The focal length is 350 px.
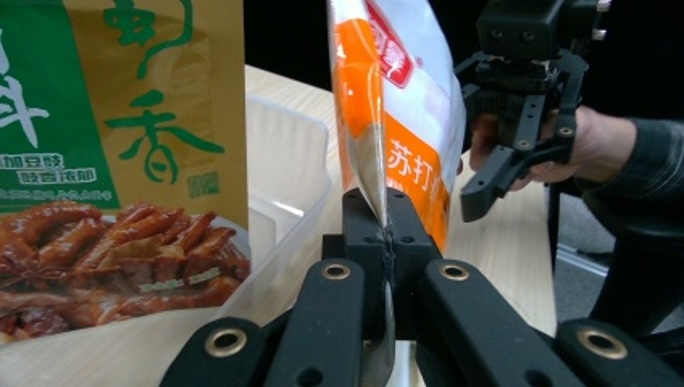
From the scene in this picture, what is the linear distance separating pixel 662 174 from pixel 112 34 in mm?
392

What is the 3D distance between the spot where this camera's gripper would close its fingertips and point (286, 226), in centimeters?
20.8

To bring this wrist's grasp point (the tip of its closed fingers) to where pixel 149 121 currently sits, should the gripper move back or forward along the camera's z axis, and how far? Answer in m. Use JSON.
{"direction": "forward", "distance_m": 0.033}

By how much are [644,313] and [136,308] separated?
1.665 feet

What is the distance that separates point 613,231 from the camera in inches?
12.47

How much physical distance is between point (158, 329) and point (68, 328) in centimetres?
5.0

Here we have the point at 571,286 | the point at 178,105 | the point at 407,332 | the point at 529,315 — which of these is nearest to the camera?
the point at 407,332

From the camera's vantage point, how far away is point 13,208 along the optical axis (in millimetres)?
151

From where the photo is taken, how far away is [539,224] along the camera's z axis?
376mm

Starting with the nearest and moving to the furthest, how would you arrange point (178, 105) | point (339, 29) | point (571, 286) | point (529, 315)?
point (339, 29) → point (178, 105) → point (529, 315) → point (571, 286)

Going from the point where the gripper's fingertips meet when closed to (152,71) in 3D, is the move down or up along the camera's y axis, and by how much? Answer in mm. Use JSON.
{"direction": "up", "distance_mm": 55}

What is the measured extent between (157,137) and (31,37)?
51mm

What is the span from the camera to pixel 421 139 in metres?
0.147

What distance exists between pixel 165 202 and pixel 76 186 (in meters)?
0.036

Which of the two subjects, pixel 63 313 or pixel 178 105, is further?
pixel 63 313

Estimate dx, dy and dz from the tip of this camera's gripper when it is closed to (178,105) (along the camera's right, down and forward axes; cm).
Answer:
(-7.9, -4.5, 3.3)

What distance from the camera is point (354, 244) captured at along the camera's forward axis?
0.080 meters

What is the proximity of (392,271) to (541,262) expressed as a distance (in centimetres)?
31.1

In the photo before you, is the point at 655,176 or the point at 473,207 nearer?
the point at 473,207

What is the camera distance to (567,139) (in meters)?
0.191

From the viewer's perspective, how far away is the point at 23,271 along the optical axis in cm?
17.1

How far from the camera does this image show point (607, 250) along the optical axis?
123.2 centimetres

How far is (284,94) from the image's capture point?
515 millimetres

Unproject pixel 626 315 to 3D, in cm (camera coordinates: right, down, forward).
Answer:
(33.2, 14.2, 40.5)

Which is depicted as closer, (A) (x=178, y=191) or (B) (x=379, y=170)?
(B) (x=379, y=170)

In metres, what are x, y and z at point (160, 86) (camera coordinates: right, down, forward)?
(-0.073, -0.043, 0.140)

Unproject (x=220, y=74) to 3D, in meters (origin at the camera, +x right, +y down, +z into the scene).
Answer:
(-0.051, -0.050, 0.146)
